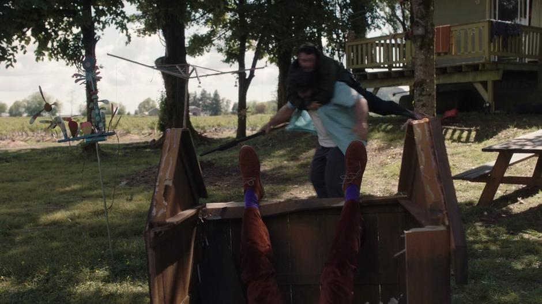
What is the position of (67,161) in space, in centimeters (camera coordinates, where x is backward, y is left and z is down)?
(-1659, 574, 28)

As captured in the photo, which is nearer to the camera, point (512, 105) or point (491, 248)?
point (491, 248)

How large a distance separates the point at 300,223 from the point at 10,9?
14.6m

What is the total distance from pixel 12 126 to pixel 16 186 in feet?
85.3

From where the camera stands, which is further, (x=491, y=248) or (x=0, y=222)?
(x=0, y=222)

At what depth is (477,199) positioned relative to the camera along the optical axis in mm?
7898

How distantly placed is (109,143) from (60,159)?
885 cm

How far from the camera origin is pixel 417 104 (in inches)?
344

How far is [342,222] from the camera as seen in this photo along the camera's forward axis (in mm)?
3273

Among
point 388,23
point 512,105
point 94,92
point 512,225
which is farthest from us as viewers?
point 388,23

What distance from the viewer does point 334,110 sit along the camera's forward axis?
4.05 m

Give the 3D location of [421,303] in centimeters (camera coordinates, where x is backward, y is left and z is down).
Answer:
(-261, -66, 67)

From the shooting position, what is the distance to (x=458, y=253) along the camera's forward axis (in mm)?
2428

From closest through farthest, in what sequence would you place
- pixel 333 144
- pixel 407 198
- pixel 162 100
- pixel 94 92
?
pixel 407 198 → pixel 333 144 → pixel 94 92 → pixel 162 100

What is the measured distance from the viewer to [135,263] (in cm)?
529

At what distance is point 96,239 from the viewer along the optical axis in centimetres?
639

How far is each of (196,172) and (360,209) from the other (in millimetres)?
1033

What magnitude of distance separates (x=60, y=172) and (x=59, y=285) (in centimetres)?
968

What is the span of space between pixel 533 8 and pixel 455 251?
17.7 meters

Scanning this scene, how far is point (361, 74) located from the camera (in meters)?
17.7

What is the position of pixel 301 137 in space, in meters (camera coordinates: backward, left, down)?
(-16.47, -0.85, -0.40)

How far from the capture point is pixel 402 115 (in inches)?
151

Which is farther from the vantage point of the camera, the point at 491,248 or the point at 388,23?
the point at 388,23
